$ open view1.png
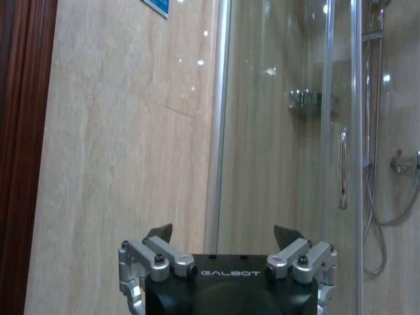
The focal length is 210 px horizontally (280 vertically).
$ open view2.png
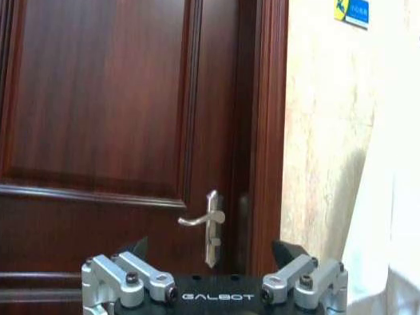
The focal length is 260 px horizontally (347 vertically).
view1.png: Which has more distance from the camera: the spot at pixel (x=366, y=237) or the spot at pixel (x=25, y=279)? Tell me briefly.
The spot at pixel (x=366, y=237) is farther.
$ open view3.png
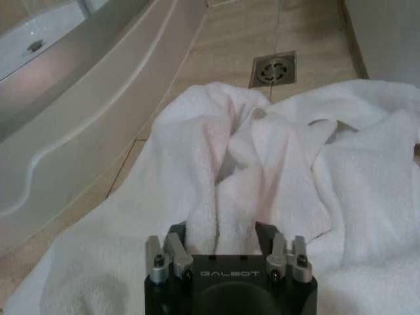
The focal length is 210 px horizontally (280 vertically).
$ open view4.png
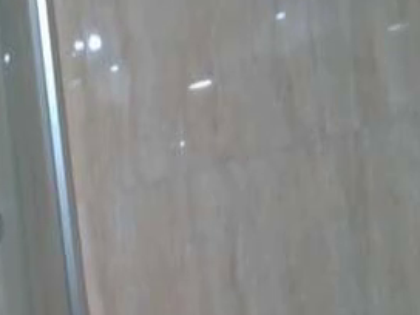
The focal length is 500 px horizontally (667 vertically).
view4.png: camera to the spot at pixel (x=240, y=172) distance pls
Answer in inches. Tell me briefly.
Maybe 45.2in.
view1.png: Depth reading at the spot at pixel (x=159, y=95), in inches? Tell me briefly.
Estimated at 25.2in.
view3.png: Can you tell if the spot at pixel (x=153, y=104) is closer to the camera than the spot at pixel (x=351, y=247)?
no
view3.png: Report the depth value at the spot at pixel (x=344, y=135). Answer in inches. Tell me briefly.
Somewhere near 12.2in.
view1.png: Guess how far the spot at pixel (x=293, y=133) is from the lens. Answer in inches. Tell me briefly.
Looks like 24.7in.
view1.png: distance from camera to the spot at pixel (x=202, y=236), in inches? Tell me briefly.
29.5in or so.
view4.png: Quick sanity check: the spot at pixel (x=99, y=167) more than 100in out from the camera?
no
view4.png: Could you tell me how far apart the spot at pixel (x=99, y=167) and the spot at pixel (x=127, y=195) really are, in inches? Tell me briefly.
Looks like 3.3in.
